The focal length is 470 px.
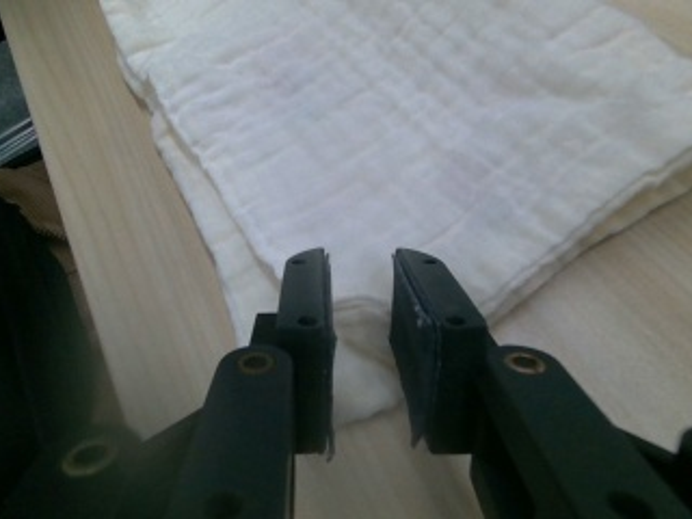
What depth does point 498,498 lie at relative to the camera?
0.206ft

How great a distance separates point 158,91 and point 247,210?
74mm

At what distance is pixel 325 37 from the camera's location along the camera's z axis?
0.180 m

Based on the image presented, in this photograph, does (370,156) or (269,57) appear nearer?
(370,156)

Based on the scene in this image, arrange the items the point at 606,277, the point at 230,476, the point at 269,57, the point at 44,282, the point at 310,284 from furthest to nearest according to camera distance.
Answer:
the point at 44,282 → the point at 269,57 → the point at 606,277 → the point at 310,284 → the point at 230,476

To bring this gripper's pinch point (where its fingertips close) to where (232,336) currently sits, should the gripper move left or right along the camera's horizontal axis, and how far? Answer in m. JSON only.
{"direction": "left", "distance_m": 0.034}

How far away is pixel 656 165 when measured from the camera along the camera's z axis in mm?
125

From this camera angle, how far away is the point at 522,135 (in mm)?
144

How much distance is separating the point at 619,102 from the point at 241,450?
13.9cm

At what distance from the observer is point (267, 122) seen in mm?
165

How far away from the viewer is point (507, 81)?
152 mm

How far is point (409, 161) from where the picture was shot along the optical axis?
147mm

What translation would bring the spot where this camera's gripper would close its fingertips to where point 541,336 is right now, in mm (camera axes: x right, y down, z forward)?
(45, 12, 5)

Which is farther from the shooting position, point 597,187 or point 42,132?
point 42,132

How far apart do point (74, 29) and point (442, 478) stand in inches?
9.84

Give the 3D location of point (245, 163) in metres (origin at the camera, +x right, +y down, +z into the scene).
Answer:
(-0.034, -0.033, 0.159)

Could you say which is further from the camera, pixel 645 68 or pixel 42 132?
pixel 42 132

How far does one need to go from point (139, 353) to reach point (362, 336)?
71 millimetres

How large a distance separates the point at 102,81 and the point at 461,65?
14.9 centimetres

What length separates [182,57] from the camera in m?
0.191

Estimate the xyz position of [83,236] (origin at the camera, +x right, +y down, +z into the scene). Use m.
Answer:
(-0.091, -0.008, 0.157)

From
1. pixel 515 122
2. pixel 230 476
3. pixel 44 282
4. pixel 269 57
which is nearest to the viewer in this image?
pixel 230 476

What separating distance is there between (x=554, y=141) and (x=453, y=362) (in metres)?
0.096

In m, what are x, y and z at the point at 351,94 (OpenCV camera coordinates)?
(0.002, -0.058, 0.164)

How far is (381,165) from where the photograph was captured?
0.486 ft

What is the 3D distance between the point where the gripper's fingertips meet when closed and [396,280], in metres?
0.020

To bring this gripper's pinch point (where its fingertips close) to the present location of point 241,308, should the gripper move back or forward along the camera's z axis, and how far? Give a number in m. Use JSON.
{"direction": "forward", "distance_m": 0.021}
